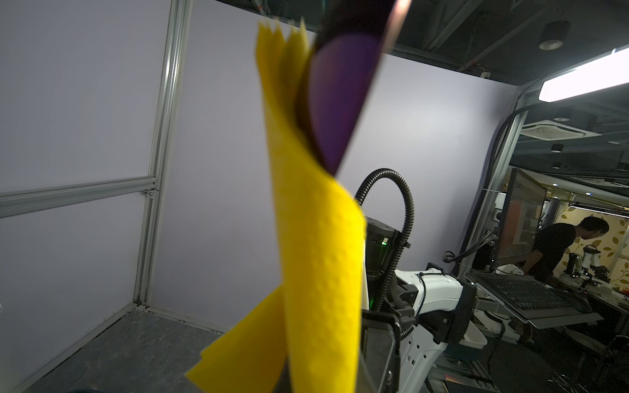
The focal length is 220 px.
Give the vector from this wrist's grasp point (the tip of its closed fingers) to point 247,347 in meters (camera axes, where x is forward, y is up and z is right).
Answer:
(-0.019, 0.002, -0.024)

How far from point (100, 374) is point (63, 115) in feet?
1.830

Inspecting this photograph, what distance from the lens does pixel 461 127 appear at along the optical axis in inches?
26.58

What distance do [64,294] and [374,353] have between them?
0.808 m

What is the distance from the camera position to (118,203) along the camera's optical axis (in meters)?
0.623

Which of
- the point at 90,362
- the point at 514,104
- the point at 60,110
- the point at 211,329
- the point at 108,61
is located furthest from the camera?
the point at 211,329

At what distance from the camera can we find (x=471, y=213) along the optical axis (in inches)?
27.70

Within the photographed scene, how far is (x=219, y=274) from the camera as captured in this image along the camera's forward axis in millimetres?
762

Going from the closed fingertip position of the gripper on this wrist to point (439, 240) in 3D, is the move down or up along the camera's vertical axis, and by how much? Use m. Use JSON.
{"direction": "down", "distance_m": 0.091}

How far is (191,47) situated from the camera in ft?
2.219

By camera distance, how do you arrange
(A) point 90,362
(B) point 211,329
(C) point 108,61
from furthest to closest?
(B) point 211,329, (A) point 90,362, (C) point 108,61

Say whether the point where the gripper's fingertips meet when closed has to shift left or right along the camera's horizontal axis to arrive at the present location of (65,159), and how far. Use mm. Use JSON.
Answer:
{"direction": "left", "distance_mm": 543}

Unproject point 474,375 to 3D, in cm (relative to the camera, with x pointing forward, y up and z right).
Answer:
(81.7, -63.1, 57.9)

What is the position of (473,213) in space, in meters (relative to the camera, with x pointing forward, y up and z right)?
(0.697, -0.058, 0.489)

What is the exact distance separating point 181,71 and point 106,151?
30.4 cm

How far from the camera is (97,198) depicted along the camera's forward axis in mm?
550

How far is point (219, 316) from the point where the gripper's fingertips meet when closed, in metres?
0.845

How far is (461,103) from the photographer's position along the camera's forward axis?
0.667 metres

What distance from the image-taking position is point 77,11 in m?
0.437

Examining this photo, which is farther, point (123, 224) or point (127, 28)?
point (123, 224)

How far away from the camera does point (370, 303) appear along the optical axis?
238mm

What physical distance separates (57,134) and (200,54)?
403 millimetres

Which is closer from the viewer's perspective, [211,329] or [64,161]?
[64,161]

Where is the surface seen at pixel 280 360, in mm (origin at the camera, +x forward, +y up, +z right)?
(73, -52, -13)

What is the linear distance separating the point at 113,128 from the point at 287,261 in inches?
29.02

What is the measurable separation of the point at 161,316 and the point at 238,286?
252mm

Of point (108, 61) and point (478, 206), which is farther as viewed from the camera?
point (478, 206)
